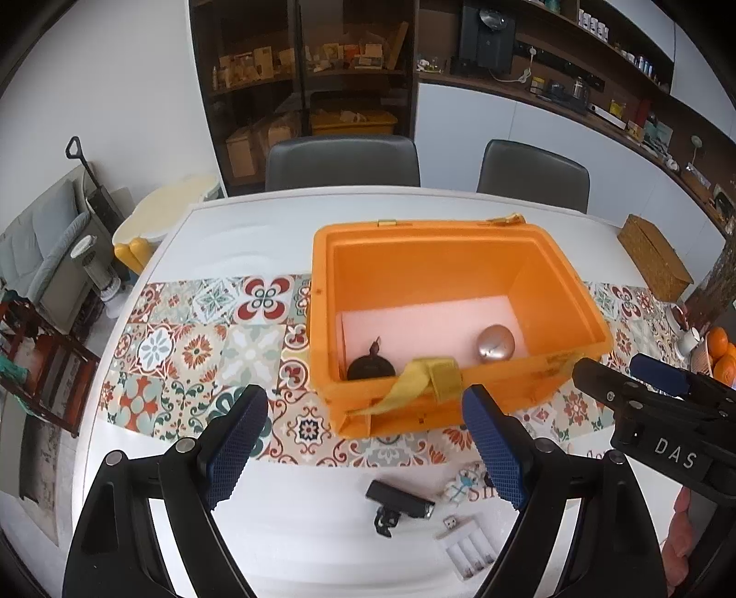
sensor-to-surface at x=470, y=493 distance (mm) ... 255
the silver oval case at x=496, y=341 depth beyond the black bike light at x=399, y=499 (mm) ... 94
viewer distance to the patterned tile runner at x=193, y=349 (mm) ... 368
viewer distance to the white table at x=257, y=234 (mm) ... 528
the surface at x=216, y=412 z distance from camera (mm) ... 313
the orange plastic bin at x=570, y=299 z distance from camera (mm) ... 257
